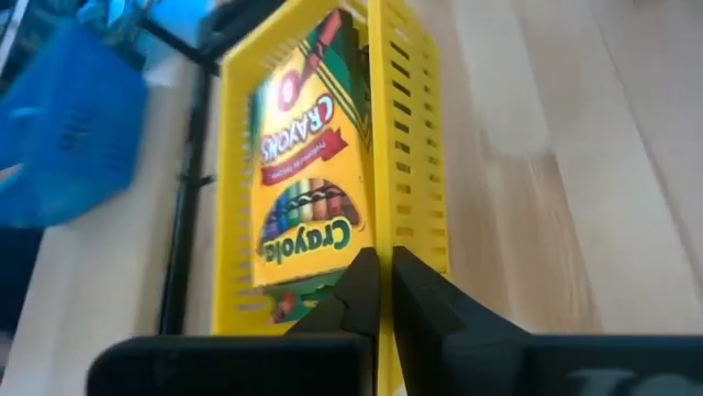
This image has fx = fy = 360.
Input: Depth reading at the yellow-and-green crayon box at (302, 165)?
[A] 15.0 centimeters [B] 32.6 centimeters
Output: A
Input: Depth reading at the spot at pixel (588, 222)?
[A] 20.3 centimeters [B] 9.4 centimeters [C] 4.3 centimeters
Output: A
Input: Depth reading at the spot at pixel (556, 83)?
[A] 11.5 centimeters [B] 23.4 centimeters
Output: B
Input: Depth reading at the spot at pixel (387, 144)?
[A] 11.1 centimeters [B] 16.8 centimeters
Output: A
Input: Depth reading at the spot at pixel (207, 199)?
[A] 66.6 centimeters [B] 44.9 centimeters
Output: B
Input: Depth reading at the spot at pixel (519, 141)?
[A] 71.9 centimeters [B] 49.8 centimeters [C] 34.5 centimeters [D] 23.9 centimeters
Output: D
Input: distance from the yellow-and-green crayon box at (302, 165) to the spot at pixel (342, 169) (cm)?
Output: 2.3 centimeters
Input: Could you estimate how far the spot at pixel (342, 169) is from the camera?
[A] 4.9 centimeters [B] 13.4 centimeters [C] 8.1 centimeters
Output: B
